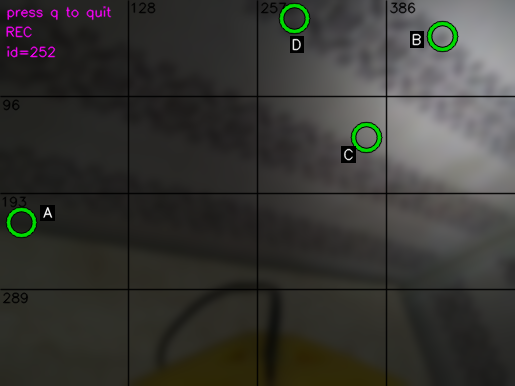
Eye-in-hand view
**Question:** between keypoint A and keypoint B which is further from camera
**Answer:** keypoint A

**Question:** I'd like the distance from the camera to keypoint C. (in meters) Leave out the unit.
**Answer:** 0.467

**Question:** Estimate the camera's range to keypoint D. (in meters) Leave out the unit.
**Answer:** 0.331

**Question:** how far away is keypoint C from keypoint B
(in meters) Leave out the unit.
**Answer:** 0.125

